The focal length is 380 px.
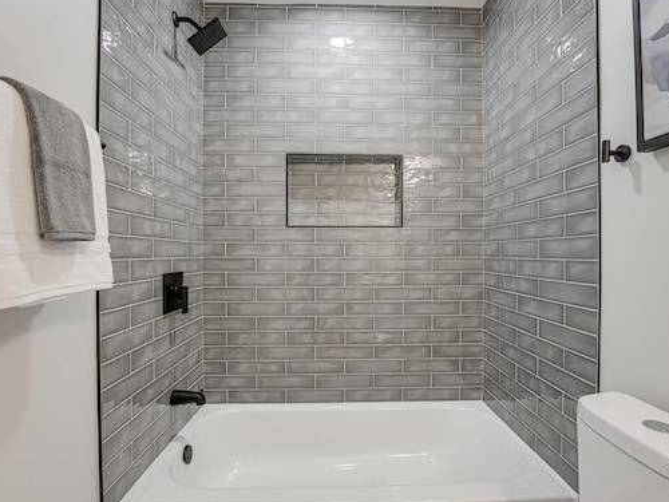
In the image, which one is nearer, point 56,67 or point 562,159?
point 56,67

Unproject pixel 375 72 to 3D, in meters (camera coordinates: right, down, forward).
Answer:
(0.24, -1.03, 2.22)

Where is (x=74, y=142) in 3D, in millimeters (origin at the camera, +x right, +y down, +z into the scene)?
(-614, -256, 933)

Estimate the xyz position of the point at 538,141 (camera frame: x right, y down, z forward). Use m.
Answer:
(0.88, -0.47, 1.62)

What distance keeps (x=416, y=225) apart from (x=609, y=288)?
1.13 metres

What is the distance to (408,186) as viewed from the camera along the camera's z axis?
221cm

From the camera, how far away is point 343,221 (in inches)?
88.8

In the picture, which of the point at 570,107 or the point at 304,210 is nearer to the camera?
the point at 570,107

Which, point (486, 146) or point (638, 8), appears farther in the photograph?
point (486, 146)

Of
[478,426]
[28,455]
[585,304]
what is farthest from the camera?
[478,426]

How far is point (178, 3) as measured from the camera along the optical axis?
188 centimetres

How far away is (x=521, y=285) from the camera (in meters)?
1.74

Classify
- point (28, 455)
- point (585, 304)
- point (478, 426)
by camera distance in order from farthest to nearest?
point (478, 426), point (585, 304), point (28, 455)

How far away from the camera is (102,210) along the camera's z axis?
3.46ft

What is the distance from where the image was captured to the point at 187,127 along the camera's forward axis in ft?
6.54

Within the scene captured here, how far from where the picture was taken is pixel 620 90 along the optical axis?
114 cm

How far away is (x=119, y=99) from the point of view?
53.4 inches

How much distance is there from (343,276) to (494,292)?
839mm

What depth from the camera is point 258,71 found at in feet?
7.30

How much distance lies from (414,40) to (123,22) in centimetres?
153

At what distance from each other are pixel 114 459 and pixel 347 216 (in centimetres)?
155

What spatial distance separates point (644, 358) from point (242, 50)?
91.7 inches

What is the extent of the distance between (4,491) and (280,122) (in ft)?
6.24
